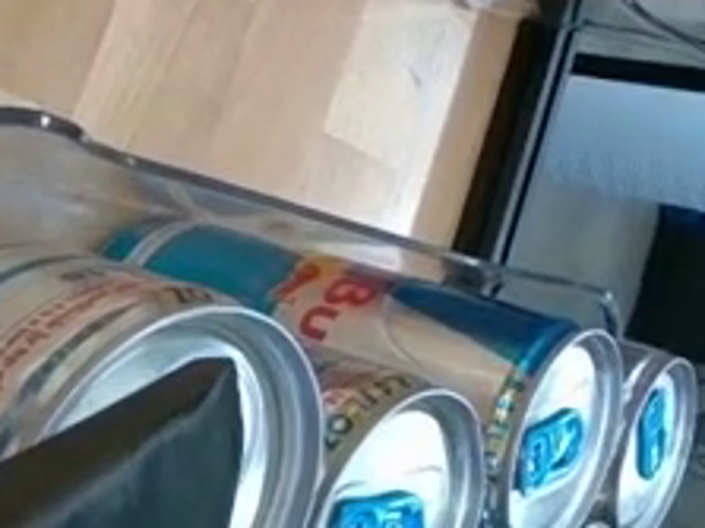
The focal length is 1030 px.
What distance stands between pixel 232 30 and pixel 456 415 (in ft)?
0.554

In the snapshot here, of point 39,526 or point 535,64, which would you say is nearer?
point 39,526

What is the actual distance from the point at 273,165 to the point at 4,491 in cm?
26.2

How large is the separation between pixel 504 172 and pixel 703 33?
10.0 cm

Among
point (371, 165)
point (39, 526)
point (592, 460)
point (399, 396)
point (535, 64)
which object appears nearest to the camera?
point (39, 526)

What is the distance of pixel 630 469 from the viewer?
0.840 ft

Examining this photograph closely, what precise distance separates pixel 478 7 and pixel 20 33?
20.2 centimetres

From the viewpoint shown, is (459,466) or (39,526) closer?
(39,526)

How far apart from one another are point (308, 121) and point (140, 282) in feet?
0.719

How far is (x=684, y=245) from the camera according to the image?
2937 mm

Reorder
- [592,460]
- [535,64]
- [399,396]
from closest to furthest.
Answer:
[399,396] < [592,460] < [535,64]

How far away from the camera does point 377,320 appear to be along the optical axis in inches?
9.00

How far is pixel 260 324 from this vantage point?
13.8 cm

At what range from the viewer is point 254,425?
14.2 centimetres

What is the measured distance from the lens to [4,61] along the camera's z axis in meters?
0.257

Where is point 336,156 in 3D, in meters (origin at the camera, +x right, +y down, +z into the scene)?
(-0.004, -0.037, 0.362)

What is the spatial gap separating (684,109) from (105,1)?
3.386 feet

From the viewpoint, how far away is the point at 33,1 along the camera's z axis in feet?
0.851

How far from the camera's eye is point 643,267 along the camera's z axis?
2.845m

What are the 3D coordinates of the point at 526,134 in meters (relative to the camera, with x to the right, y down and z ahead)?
(0.075, -0.055, 0.431)

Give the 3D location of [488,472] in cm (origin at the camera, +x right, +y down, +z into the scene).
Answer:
(2.7, 4.1, 20.2)

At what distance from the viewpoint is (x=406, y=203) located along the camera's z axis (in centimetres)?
40.1
